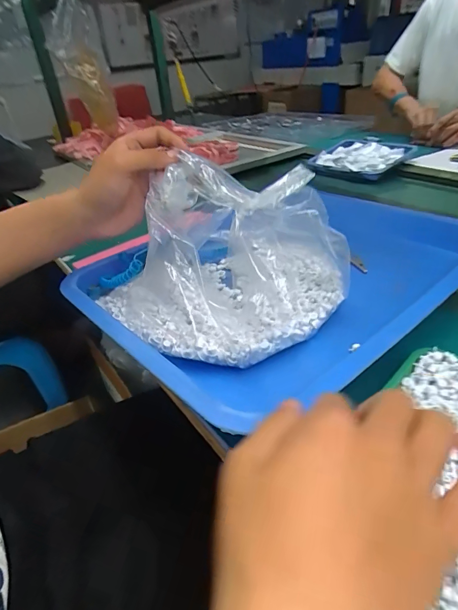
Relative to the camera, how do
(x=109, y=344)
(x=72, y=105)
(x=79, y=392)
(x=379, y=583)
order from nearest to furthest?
(x=379, y=583) → (x=109, y=344) → (x=79, y=392) → (x=72, y=105)

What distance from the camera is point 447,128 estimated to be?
100.7cm

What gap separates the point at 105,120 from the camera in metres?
1.231

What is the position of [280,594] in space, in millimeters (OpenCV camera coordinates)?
(18, 102, 137)

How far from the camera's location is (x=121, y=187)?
0.374m

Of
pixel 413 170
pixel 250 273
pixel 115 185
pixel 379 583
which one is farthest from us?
pixel 413 170

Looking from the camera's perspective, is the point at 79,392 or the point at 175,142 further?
the point at 79,392

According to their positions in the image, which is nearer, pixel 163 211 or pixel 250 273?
pixel 163 211

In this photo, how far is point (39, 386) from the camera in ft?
3.702

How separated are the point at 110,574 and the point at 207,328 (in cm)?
30.1

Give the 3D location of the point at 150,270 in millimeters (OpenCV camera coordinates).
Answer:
(-79, -35, 390)

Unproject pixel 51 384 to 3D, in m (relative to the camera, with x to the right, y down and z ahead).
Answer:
(-0.518, 0.231, 1.128)

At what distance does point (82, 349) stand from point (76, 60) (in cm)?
83.0

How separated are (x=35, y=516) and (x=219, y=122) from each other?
1613 mm

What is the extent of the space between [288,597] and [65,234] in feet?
1.254

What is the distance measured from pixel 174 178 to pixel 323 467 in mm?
292

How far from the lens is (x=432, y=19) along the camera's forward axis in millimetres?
988

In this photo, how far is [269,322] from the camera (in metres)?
0.375

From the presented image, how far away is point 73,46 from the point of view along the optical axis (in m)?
1.100

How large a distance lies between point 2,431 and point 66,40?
1107 mm

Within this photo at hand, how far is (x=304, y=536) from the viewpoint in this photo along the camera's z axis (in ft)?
0.480

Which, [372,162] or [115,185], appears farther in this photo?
[372,162]

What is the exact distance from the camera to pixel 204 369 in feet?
1.125
